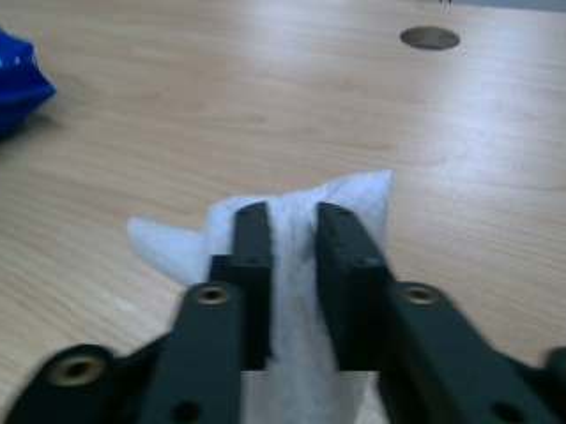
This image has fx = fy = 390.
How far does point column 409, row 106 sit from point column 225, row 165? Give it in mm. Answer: approx. 136 millimetres
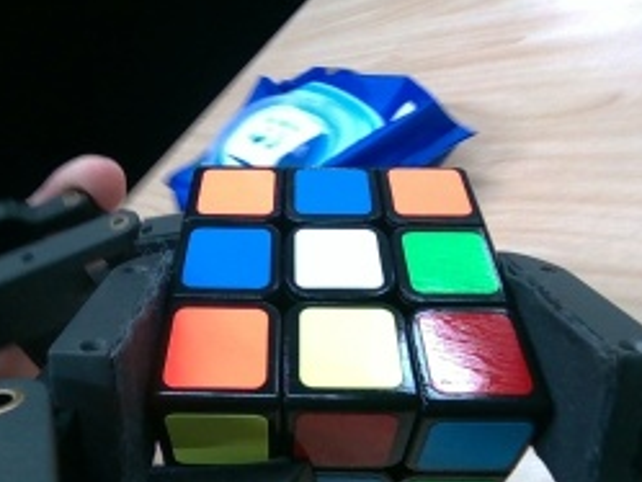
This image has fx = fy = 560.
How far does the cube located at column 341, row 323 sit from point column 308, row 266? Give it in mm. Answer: approx. 11 millimetres
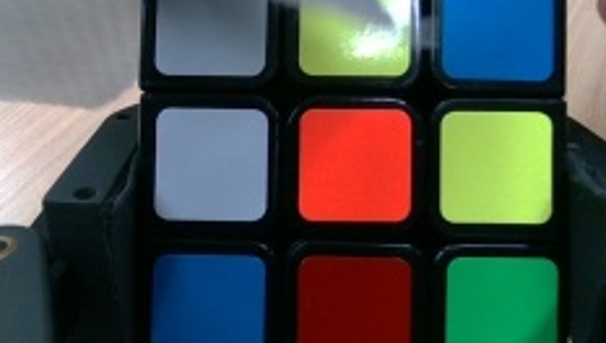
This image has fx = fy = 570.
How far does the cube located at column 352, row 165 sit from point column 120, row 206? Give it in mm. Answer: approx. 33 millimetres
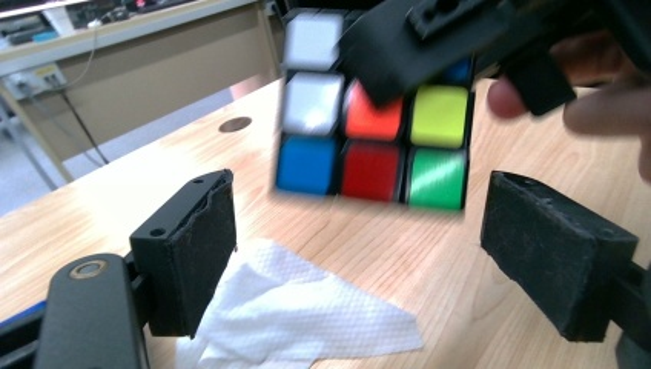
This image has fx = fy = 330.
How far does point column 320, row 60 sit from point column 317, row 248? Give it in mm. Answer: approx. 180 millimetres
